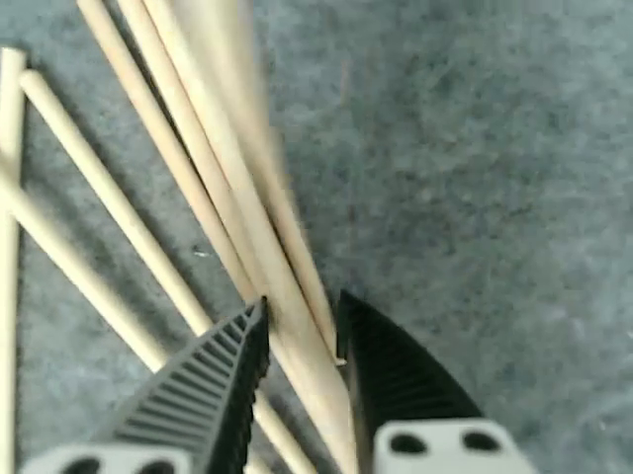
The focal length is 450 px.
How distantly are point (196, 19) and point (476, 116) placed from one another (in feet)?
0.243

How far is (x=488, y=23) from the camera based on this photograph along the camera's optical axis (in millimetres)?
109

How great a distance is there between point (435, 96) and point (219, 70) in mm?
55

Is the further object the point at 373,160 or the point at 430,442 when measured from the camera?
the point at 373,160

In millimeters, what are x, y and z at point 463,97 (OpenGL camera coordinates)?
(40, 34, -114)

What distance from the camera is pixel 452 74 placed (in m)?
0.113

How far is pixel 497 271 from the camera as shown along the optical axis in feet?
0.416

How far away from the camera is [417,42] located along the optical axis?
111mm

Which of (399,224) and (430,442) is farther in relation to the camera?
(399,224)

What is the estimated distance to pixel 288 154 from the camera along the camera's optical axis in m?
0.120

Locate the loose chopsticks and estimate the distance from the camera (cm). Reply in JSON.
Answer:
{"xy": [232, 211], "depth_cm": 12.3}

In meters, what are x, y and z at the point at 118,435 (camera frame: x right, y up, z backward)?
(-0.033, -0.036, -0.080)

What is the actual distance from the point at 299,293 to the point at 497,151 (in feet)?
0.217

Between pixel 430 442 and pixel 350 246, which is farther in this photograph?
pixel 350 246

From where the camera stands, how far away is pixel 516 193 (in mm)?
120

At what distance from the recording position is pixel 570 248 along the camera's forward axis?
0.405ft

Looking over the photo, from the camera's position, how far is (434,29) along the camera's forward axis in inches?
4.34
